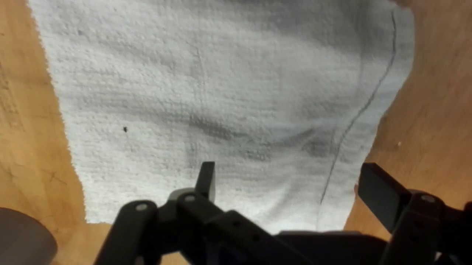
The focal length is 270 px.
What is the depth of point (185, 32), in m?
0.160
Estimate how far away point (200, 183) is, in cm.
13.0
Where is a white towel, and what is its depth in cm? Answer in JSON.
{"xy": [221, 84], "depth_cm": 17.5}
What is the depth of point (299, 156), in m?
0.203
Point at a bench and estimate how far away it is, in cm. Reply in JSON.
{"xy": [29, 136], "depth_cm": 21.7}
